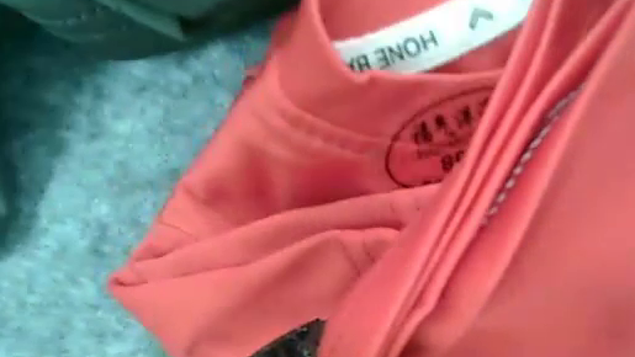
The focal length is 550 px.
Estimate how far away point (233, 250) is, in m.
0.128
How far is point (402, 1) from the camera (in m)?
0.106
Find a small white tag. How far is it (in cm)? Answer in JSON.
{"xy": [432, 38], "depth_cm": 10.8}
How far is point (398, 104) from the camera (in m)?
0.107
